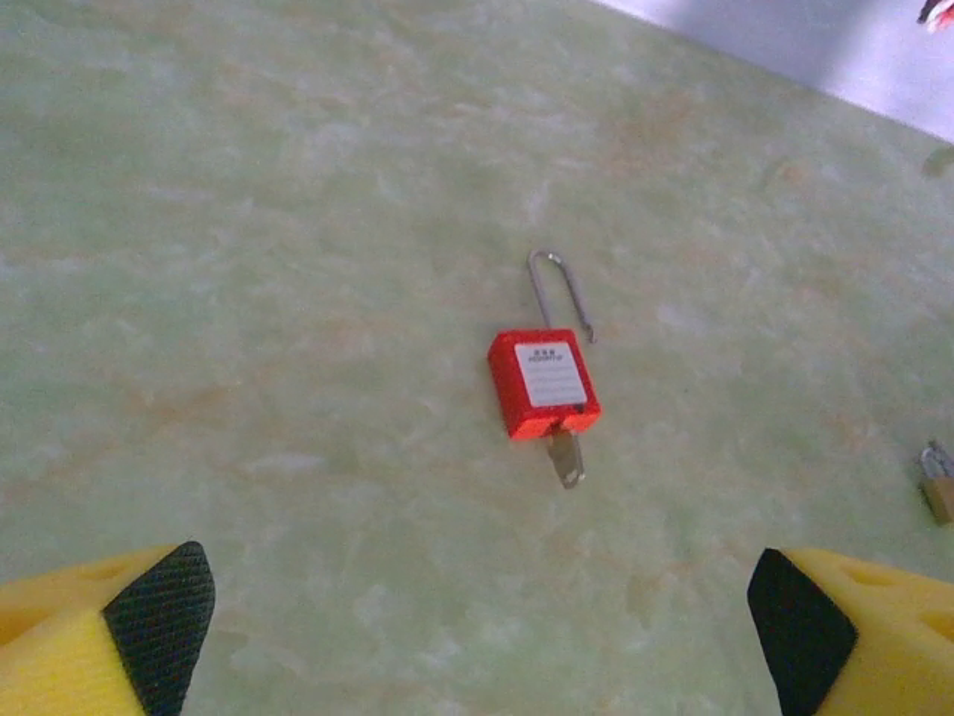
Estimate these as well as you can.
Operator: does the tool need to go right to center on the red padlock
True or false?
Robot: true
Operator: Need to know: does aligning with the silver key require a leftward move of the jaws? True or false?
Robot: false
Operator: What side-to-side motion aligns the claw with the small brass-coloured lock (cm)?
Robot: 24.7 cm right
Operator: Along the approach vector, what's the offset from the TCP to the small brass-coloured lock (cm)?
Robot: around 17.9 cm
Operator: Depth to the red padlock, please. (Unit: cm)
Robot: around 25.4 cm
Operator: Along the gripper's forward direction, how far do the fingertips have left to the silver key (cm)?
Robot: around 13.1 cm
